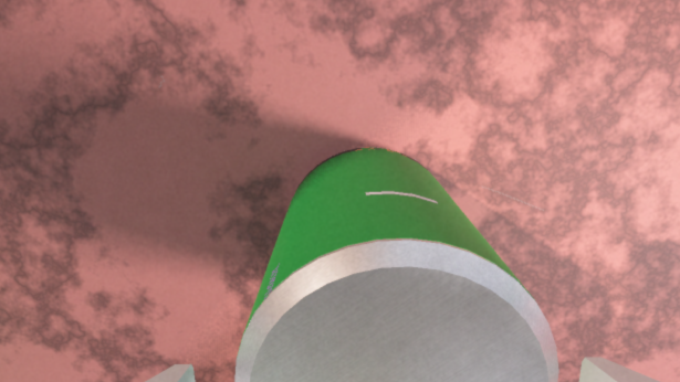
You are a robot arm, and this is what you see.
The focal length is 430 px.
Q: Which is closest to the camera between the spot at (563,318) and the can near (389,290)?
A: the can near (389,290)
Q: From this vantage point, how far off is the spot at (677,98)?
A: approx. 185 millimetres
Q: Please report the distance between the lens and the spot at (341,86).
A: approx. 183 millimetres
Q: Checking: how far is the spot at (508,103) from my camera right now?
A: approx. 185 millimetres
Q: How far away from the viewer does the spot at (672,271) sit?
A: approx. 208 millimetres
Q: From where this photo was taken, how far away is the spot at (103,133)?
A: approx. 189 millimetres
